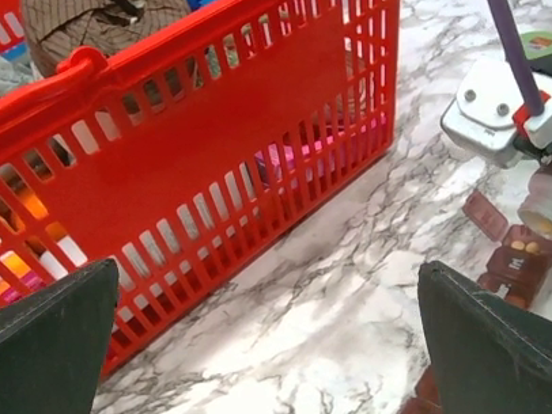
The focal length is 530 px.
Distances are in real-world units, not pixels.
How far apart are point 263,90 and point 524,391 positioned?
33.3 centimetres

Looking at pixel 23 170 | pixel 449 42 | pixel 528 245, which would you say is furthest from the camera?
pixel 449 42

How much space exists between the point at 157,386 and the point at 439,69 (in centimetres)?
49.3

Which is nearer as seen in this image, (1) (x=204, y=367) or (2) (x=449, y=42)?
(1) (x=204, y=367)

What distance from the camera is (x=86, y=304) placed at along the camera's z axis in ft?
0.425

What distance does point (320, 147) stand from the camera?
1.546 ft

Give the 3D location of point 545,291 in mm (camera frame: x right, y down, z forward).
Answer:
(202, 63, 391)

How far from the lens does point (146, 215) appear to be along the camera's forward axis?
37.2cm

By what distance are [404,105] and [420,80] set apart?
5.6 centimetres

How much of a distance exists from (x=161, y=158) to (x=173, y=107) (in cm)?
3.5

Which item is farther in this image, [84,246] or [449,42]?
[449,42]

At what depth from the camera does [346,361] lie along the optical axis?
39.1 centimetres

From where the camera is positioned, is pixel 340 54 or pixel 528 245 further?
pixel 340 54

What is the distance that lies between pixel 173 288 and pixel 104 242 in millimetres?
91

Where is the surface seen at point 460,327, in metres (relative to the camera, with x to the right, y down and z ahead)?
(0.039, 0.026, 0.113)

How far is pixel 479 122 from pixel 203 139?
0.188 meters

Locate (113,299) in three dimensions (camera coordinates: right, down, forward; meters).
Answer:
(-0.045, 0.026, 0.150)

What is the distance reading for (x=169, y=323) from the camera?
18.02 inches

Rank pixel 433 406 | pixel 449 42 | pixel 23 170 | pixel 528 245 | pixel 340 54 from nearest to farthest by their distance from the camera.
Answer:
pixel 23 170 → pixel 433 406 → pixel 528 245 → pixel 340 54 → pixel 449 42

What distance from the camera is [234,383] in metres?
0.400

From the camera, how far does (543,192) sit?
35.4 cm

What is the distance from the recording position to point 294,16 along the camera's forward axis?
379mm

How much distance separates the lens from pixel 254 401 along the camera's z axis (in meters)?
0.385
